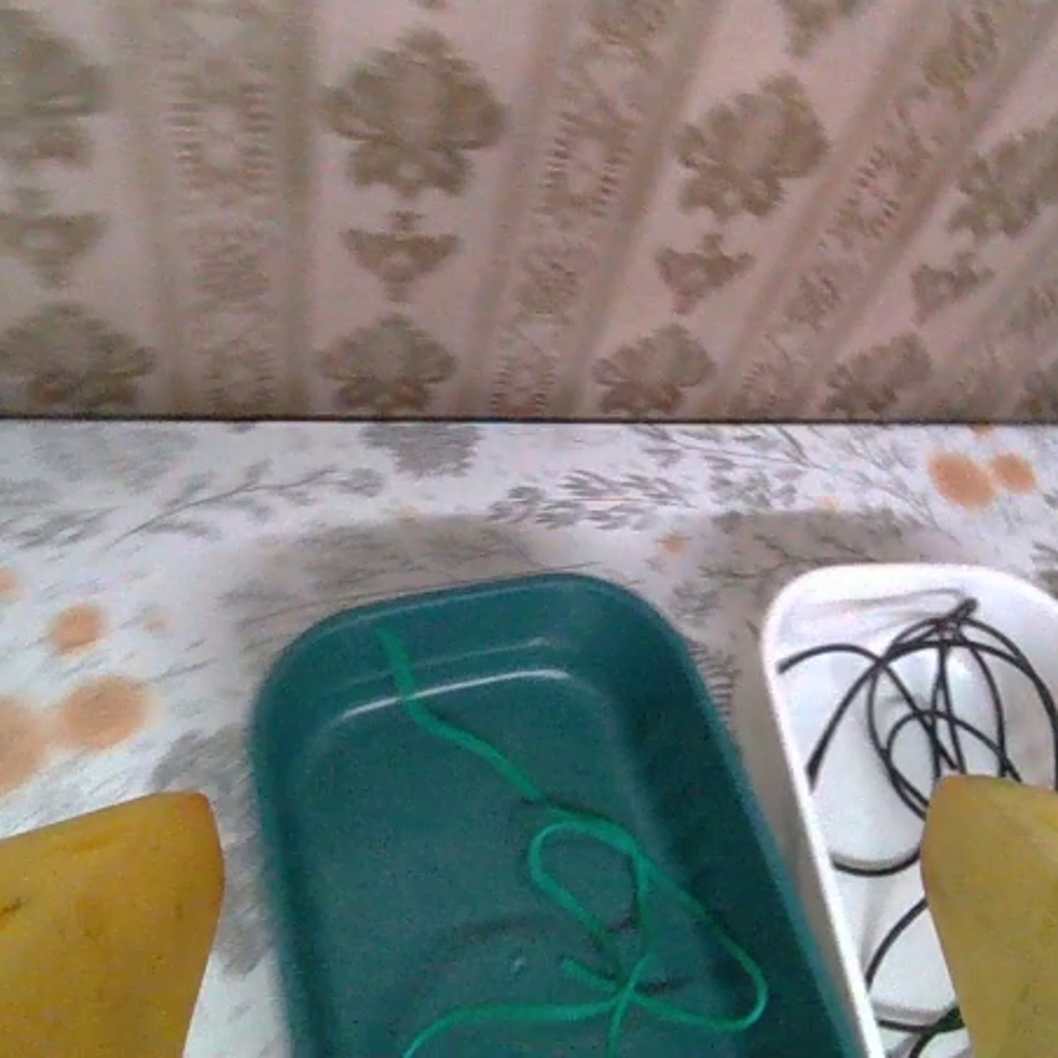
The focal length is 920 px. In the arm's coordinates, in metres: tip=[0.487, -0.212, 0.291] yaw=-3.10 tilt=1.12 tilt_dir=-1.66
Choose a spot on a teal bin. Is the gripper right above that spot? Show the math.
Teal bin: pixel (413, 916)
Spot straight below the gripper: below the image
Gap right in the image: about 0.009 m
Gap up in the image: about 0.050 m
Image right, in the arm's axes = (cos(yaw), sin(yaw)) = (cos(-3.10), sin(-3.10)) = (-0.999, -0.042)
Image up, in the arm's axes = (-sin(yaw), cos(yaw)) = (0.042, -0.999)
Move = gap right * image right + gap up * image up = 0.009 * (-0.999, -0.042) + 0.050 * (0.042, -0.999) = (-0.007, -0.050) m
Target = tip + move = (0.487, -0.212) + (-0.007, -0.050) = (0.480, -0.262) m
Distance to move = sqrt((-0.007)^2 + (-0.050)^2) = 0.050 m
Lined up (within 0.02 m)? 0.050 >= 0.02, so no
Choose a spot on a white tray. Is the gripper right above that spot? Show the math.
White tray: pixel (864, 602)
Spot straight below the gripper: below the image
Gap right in the image: about 0.191 m
Gap up in the image: about 0.175 m
Image right, in the arm's axes = (cos(yaw), sin(yaw)) = (cos(-3.10), sin(-3.10)) = (-0.999, -0.042)
Image up, in the arm's axes = (-sin(yaw), cos(yaw)) = (0.042, -0.999)
Move = gap right * image right + gap up * image up = 0.191 * (-0.999, -0.042) + 0.175 * (0.042, -0.999) = (-0.183, -0.183) m
Target = tip + move = (0.487, -0.212) + (-0.183, -0.183) = (0.304, -0.395) m
Distance to move = sqrt((-0.183)^2 + (-0.183)^2) = 0.259 m
Lined up (within 0.02 m)? 0.259 >= 0.02, so no
